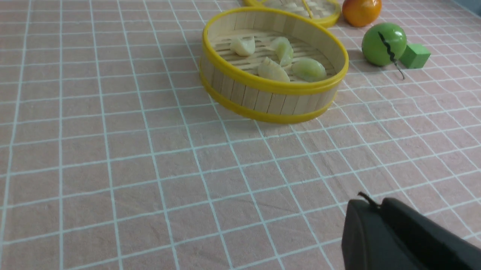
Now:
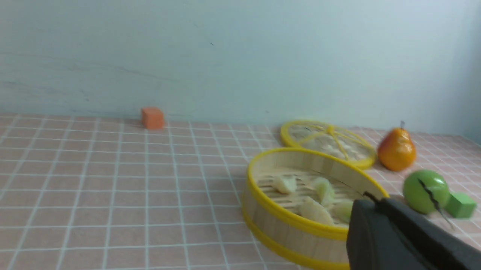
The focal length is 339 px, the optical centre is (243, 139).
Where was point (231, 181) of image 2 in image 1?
[188, 47]
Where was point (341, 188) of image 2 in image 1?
[301, 47]
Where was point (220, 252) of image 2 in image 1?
[178, 116]
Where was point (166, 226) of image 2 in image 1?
[121, 95]
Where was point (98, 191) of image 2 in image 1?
[44, 64]
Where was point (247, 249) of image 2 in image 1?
[205, 112]
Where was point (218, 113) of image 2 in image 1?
out of view
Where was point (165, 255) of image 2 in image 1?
[124, 121]
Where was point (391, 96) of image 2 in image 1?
out of view
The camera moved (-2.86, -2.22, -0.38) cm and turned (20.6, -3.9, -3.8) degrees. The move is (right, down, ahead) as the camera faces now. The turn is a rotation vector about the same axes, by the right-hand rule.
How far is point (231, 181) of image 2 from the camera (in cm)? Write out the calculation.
Same point in image 1: (188, 47)
Lens distortion: small
Without the rotation = (188, 47) rotated by (-20.6, 3.9, 3.8) degrees = (215, 169)
Disparity in x = 215 - 231 = -16 px
Pixels from centre = 215 - 243 = -28 px
Depth = (focal length * move right - pixels from centre * move ahead) / disparity = (339 * (-2.86) - (-28) * (-0.38)) / (-16) = (-969.54 - 10.64) / (-16) = -980.18 / (-16) = 61.3 cm
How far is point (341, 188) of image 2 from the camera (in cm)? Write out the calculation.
Same point in image 1: (301, 47)
Lens distortion: small
Without the rotation = (301, 47) rotated by (-20.6, 3.9, 3.8) degrees = (325, 175)
Disparity in x = 325 - 341 = -16 px
Pixels from centre = 325 - 243 = 82 px
Depth = (focal length * move right - pixels from centre * move ahead) / disparity = (339 * (-2.86) - 82 * (-0.38)) / (-16) = (-969.54 - (-31.16)) / (-16) = -938.38 / (-16) = 58.6 cm
